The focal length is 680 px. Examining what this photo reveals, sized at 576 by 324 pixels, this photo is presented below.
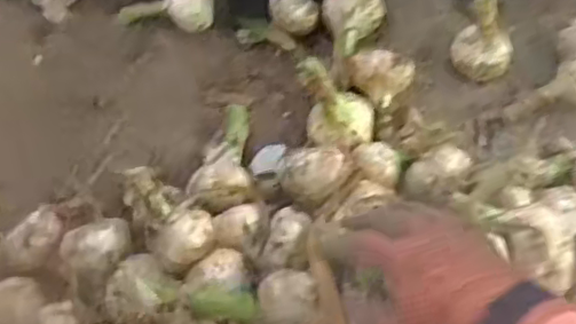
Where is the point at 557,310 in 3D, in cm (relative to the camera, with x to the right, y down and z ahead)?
(13.7, 7.6, 34.0)

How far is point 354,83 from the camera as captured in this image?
0.622 m

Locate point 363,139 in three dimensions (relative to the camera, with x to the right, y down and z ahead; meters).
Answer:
(0.066, -0.020, 0.593)

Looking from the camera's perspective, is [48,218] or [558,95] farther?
[558,95]

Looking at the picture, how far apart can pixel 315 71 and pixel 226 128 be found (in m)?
0.111

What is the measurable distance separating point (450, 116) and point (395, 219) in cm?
25.8

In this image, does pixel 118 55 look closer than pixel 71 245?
No

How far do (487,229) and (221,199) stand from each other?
214mm

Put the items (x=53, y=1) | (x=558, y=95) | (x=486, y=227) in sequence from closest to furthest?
(x=486, y=227), (x=558, y=95), (x=53, y=1)

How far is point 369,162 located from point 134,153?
227 millimetres

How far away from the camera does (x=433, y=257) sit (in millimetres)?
377

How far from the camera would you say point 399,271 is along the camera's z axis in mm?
378

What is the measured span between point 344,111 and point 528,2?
0.279 m

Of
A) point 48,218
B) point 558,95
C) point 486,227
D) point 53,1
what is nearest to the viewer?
point 486,227

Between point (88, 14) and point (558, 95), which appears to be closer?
point (558, 95)

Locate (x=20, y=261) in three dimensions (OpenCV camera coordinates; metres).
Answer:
(-0.215, 0.080, 0.559)

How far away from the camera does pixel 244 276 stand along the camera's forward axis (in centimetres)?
53.7

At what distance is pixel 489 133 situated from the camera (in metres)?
0.631

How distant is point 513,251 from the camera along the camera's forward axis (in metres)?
0.506

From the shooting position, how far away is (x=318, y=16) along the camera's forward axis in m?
0.673

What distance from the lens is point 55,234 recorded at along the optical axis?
569 mm

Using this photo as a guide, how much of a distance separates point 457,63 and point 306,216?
0.233 meters

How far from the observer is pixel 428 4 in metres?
0.738
